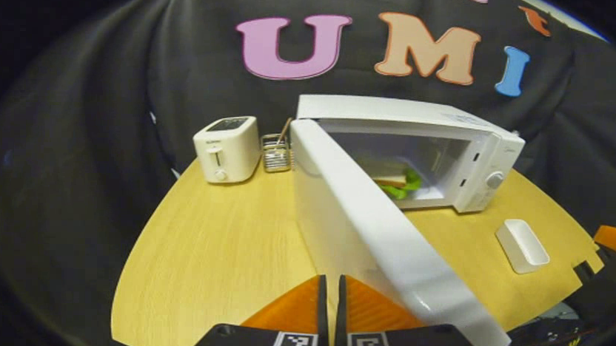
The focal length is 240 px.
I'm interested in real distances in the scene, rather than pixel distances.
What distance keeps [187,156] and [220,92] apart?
10.74 inches

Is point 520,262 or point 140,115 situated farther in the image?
point 140,115

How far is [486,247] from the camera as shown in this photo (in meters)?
0.355

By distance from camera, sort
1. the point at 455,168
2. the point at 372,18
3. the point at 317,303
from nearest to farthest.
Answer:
the point at 317,303, the point at 455,168, the point at 372,18

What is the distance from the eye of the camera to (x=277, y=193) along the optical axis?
55.1 centimetres

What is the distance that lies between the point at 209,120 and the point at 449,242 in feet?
2.457

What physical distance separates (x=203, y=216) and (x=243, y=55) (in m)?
0.496

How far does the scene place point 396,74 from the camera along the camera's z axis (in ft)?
1.955

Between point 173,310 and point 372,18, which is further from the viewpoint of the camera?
point 372,18

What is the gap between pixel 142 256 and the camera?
349 mm

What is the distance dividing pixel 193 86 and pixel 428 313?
0.765 metres

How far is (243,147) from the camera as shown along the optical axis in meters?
0.562

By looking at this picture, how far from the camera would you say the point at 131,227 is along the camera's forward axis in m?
0.551

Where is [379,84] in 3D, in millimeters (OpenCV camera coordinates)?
(200, -299, 625)

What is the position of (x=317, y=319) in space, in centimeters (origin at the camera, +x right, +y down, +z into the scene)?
(0.2, 7.3, 8.5)

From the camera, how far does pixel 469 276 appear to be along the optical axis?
29.9 centimetres

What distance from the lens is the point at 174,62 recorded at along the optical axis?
545mm

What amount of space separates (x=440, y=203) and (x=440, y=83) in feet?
1.453

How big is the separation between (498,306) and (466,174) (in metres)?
0.292

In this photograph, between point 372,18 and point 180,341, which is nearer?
point 180,341

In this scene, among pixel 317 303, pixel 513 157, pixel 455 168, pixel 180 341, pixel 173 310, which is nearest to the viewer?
pixel 317 303

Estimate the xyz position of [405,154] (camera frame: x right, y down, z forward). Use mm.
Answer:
(226, -52, 518)

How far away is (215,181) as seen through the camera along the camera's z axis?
1.860 feet
